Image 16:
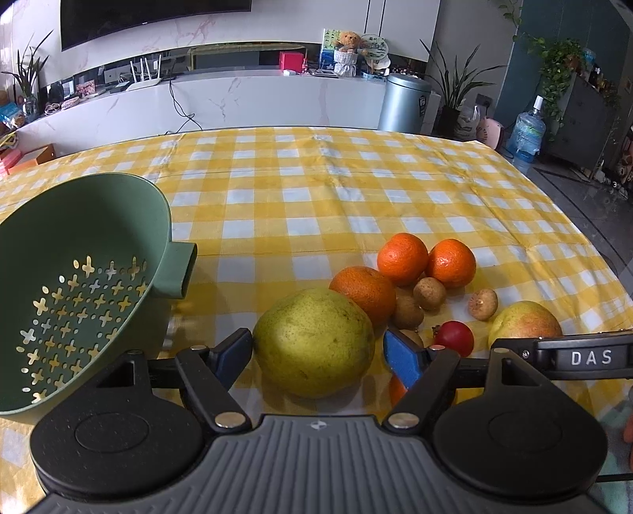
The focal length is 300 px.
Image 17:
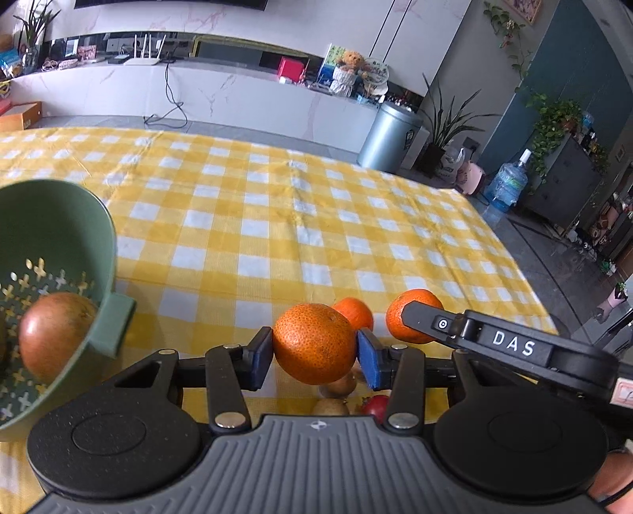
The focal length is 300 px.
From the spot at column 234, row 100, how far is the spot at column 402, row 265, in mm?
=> approx. 1433 mm
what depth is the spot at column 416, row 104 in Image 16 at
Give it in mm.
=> approx. 1320 mm
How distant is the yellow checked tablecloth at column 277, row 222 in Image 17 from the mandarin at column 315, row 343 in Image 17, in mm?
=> approx. 222 mm
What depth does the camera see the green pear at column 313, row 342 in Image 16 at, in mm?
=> approx. 136 mm
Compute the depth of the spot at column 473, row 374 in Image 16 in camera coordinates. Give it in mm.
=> approx. 83 mm
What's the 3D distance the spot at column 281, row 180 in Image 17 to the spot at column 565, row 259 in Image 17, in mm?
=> approx. 3003 mm
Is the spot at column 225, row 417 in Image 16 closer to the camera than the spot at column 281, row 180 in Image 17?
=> yes
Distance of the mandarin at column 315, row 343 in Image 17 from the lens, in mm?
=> approx. 127 mm
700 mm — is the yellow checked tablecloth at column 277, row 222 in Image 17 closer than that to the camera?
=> yes
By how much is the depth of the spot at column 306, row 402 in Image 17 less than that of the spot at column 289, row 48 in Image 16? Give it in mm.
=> 1230 mm
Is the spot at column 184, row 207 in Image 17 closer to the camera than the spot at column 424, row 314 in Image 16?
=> no
